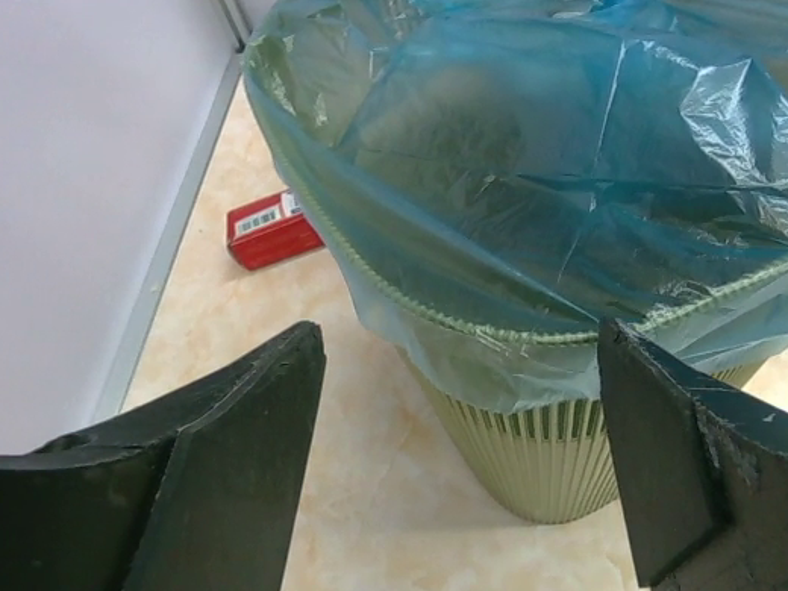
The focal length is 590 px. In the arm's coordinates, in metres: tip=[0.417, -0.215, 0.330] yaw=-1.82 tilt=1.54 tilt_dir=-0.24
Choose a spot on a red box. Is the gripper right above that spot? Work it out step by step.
Red box: pixel (268, 231)
Where the gripper would land: (473, 380)
Error right in the image ≈ -0.226 m
Error up in the image ≈ 0.279 m
Image right, in the arm's axes = (cos(yaw), sin(yaw)) = (cos(-1.82), sin(-1.82)) = (-0.247, -0.969)
Image up, in the arm's axes = (-sin(yaw), cos(yaw)) = (0.969, -0.247)
Move = error right × image right + error up × image up = -0.226 × (-0.247, -0.969) + 0.279 × (0.969, -0.247) = (0.326, 0.150) m
New position = tip + move = (0.417, -0.215) + (0.326, 0.150) = (0.743, -0.065) m
Distance to move = √(0.326² + 0.150²) = 0.359 m
Lined up (within 0.02 m)? 0.359 ≥ 0.02, so no
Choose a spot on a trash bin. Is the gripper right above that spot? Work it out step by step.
Trash bin: pixel (538, 453)
Where the gripper would land: (473, 380)
Error right in the image ≈ 0.011 m
Error up in the image ≈ 0.022 m, after correcting for the viewing angle (in raw pixels, the point is below the landing spot)
Image right, in the arm's axes = (cos(yaw), sin(yaw)) = (cos(-1.82), sin(-1.82)) = (-0.247, -0.969)
Image up, in the arm's axes = (-sin(yaw), cos(yaw)) = (0.969, -0.247)
Move = error right × image right + error up × image up = 0.011 × (-0.247, -0.969) + 0.022 × (0.969, -0.247) = (0.019, -0.016) m
New position = tip + move = (0.417, -0.215) + (0.019, -0.016) = (0.436, -0.231) m
Distance to move = √(0.019² + (-0.016)²) = 0.025 m
Lined up (within 0.02 m)? 0.025 ≥ 0.02, so no
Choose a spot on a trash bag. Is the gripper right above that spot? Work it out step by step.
Trash bag: pixel (538, 132)
Where the gripper would land: (473, 380)
Error right in the image ≈ 0.026 m
Error up in the image ≈ 0.088 m
Image right, in the arm's axes = (cos(yaw), sin(yaw)) = (cos(-1.82), sin(-1.82)) = (-0.247, -0.969)
Image up, in the arm's axes = (-sin(yaw), cos(yaw)) = (0.969, -0.247)
Move = error right × image right + error up × image up = 0.026 × (-0.247, -0.969) + 0.088 × (0.969, -0.247) = (0.079, -0.047) m
New position = tip + move = (0.417, -0.215) + (0.079, -0.047) = (0.496, -0.262) m
Distance to move = √(0.079² + (-0.047)²) = 0.092 m
Lined up (within 0.02 m)? 0.092 ≥ 0.02, so no
